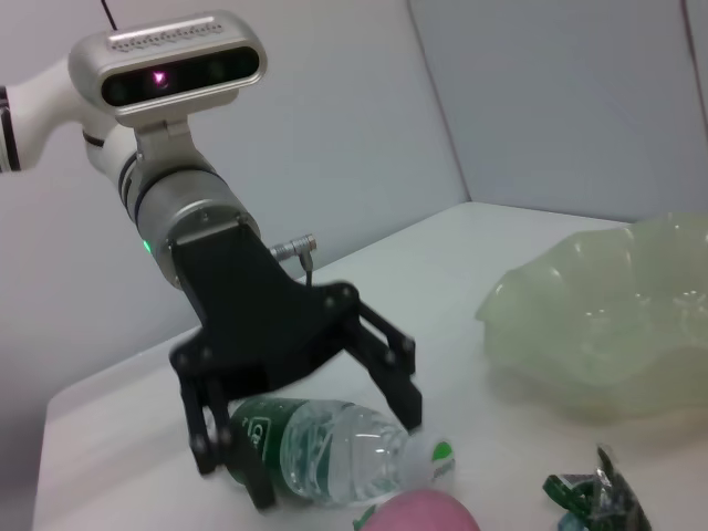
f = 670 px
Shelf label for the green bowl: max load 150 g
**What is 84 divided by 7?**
12

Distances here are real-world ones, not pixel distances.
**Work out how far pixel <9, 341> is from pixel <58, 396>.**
Around 8.5 centimetres

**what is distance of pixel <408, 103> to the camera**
Around 88.9 centimetres

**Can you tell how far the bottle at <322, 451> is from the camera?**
Around 39.4 centimetres

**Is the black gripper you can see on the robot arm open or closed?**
Open

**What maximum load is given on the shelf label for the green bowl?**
150 g

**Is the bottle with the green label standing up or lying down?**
The bottle is lying on its side.

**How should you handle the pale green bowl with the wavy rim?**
Gently, keeping it level

